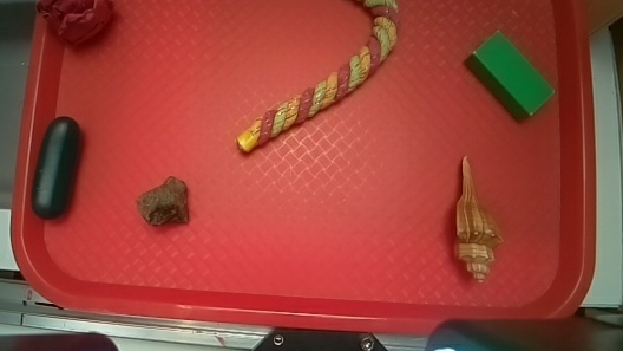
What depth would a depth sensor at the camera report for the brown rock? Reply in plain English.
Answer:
From where the picture was taken, the brown rock is about 252 millimetres away.
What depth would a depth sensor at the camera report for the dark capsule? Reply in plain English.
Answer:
From where the picture was taken, the dark capsule is about 263 millimetres away.
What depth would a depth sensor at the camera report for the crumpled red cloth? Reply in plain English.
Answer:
From where the picture was taken, the crumpled red cloth is about 258 millimetres away.
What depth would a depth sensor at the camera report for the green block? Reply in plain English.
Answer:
From where the picture was taken, the green block is about 268 millimetres away.
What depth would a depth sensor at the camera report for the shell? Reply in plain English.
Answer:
From where the picture was taken, the shell is about 254 millimetres away.
